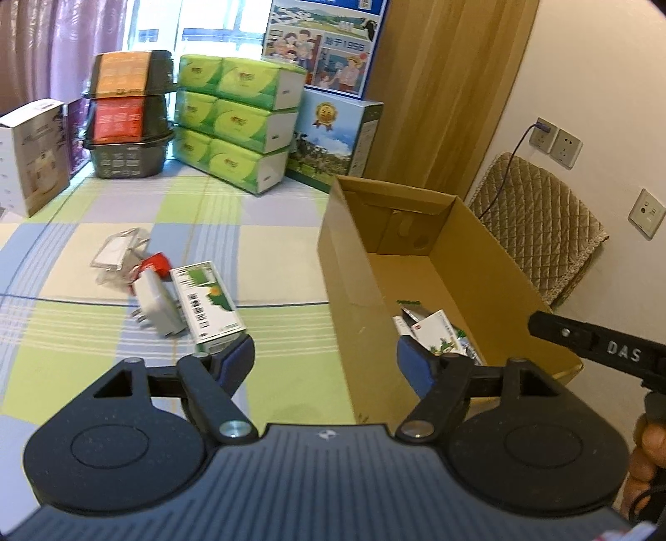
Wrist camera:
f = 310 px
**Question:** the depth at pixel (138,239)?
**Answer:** 34.9 centimetres or so.

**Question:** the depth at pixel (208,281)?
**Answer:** 34.9 centimetres or so.

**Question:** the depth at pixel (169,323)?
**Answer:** 29.8 centimetres or so.

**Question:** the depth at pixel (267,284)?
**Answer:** 41.2 centimetres or so.

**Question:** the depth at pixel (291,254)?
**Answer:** 46.8 centimetres or so.

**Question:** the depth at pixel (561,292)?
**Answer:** 60.8 centimetres or so.

